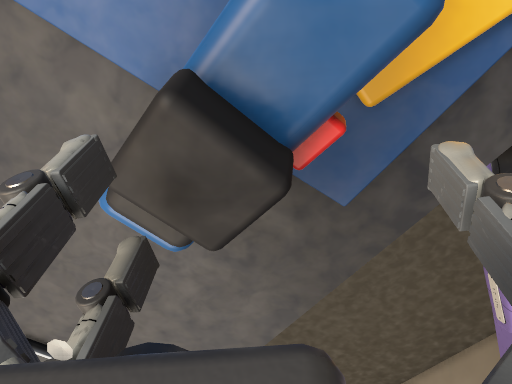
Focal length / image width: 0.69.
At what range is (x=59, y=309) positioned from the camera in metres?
0.510

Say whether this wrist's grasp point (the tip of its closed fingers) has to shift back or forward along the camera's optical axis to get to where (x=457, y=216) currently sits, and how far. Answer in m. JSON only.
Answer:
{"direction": "back", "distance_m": 0.029}

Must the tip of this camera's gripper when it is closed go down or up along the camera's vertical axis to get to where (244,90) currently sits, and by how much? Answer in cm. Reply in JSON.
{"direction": "up", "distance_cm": 4.8}

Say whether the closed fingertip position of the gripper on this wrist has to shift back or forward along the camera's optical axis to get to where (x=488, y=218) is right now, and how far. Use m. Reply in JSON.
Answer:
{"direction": "back", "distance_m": 0.051}

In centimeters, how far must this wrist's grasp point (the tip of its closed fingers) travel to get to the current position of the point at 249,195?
2.5

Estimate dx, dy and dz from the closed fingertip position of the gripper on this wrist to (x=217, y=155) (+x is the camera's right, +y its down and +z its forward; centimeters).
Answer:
(-2.5, -1.5, 1.0)

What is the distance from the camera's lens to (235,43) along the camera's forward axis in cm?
16.2

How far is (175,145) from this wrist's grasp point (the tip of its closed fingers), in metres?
0.049

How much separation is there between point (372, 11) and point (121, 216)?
0.191 meters

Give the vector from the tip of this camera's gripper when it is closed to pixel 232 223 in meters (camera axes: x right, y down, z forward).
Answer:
(-0.019, 0.019, 0.035)

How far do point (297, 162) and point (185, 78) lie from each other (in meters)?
0.080

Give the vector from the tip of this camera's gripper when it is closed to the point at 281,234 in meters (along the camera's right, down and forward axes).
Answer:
(0.023, 0.051, 0.258)

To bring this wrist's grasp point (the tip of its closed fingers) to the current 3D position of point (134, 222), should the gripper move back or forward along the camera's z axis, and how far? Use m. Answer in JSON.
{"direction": "forward", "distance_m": 0.084}

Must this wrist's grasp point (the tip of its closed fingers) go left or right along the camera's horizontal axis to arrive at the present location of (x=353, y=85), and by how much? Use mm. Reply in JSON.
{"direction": "right", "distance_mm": 39}

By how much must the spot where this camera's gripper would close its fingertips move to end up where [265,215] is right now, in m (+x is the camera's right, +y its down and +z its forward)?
(0.004, 0.028, 0.243)

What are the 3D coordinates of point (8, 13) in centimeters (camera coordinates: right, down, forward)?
(-20.3, -14.6, 29.2)

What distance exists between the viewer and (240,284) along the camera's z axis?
0.463m

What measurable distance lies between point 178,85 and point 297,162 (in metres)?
0.083

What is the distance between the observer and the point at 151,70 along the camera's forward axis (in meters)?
0.307

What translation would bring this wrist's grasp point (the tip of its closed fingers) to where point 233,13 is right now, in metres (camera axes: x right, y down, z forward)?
(-0.017, -0.077, 0.003)
